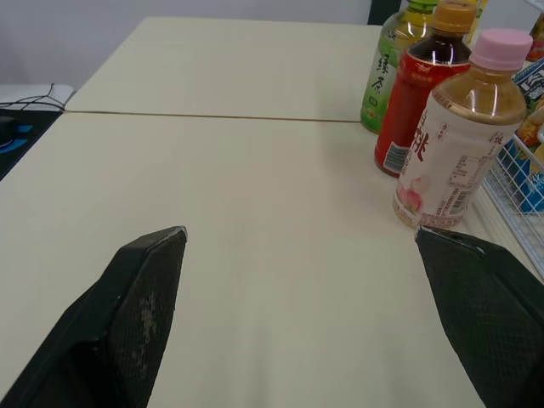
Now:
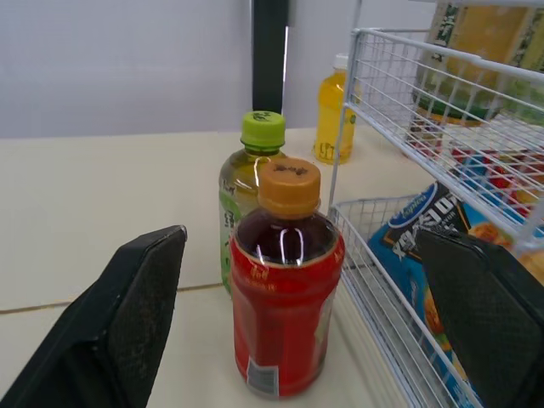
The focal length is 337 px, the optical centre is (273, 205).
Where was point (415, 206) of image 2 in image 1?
[531, 68]
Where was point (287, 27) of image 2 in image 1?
out of view
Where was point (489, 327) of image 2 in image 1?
on the gripper
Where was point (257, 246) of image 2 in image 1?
[424, 55]
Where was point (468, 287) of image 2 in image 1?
on the gripper
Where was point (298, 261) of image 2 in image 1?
[450, 65]
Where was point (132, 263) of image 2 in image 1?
on the gripper
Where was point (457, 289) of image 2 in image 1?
on the gripper
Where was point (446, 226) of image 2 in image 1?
out of view
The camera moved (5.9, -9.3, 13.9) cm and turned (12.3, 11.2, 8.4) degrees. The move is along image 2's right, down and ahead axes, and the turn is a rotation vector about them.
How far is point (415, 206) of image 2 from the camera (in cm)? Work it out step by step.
Same point in image 1: (531, 68)
Lens distortion: small
With the camera's turn undone = (531, 68) rotated by (-12.3, -11.2, -8.4) degrees = (414, 131)
Disparity in y = 131 − 206 = -75 px
Pixels from centre = 131 − 205 = -74 px
Depth = (focal length × move down − pixels from centre × move ahead) ÷ disparity = (337 × (-9.3) − (-74) × 13.9) ÷ (-75) = (-3134.1 − (-1028.6)) ÷ (-75) = -2105.5 ÷ (-75) = 28.1 cm
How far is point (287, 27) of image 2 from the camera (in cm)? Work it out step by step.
Same point in image 1: out of view, so can't triangulate
Depth by eye ≈ 70.6 cm
